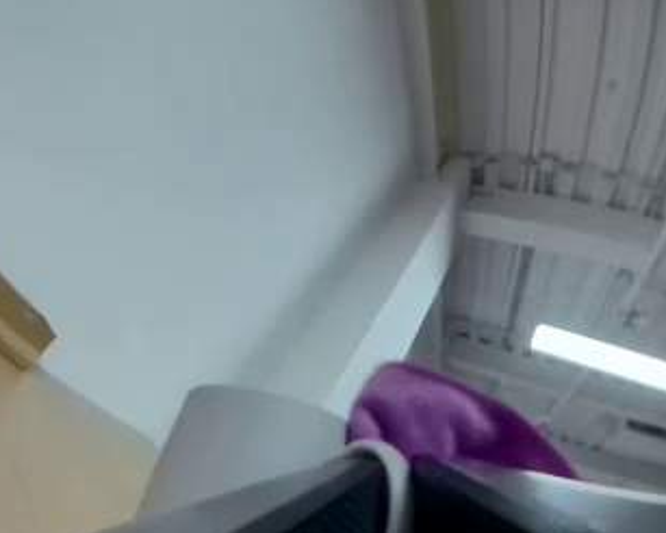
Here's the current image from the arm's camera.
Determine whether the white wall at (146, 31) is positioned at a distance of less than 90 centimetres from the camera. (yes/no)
Yes
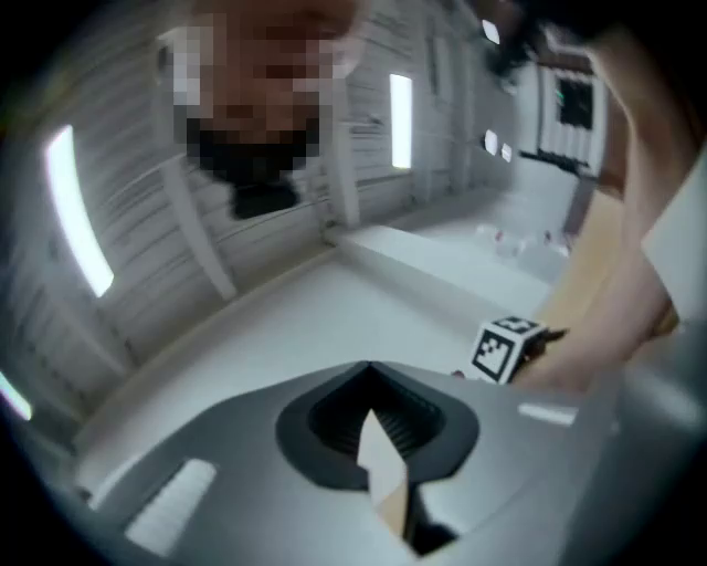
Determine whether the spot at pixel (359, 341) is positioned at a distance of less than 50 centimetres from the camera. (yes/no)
No
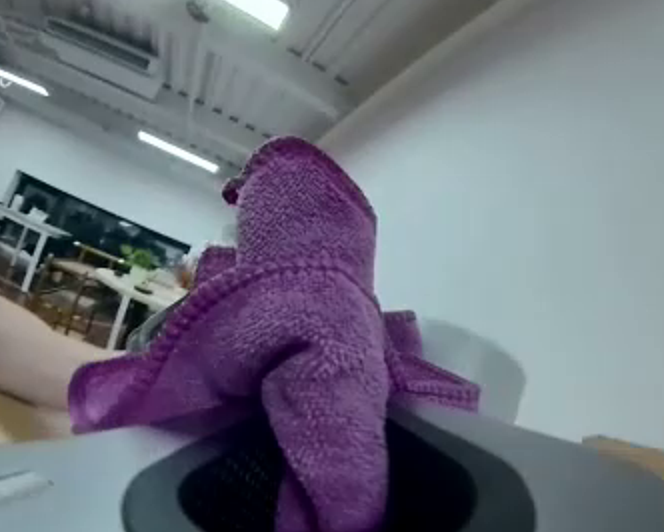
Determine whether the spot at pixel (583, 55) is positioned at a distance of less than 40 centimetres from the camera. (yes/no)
No
